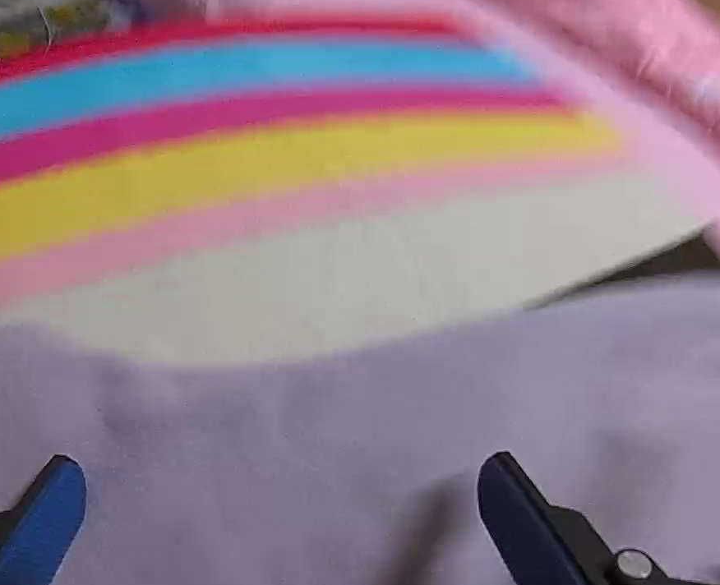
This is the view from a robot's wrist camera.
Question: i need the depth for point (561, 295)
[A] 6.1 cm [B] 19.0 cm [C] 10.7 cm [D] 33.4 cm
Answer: [B]

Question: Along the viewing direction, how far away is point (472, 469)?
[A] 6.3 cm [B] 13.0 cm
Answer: [B]

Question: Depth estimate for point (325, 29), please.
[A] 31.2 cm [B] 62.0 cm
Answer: [A]

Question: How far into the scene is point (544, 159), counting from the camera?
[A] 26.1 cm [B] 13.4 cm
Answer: [A]

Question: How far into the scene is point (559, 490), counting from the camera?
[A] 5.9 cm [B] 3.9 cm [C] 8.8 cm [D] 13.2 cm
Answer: [D]

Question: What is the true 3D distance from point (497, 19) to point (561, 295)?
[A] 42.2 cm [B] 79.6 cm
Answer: [B]

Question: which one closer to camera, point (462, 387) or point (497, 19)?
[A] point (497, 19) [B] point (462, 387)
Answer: [B]

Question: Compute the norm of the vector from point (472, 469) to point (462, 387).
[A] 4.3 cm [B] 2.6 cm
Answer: [B]

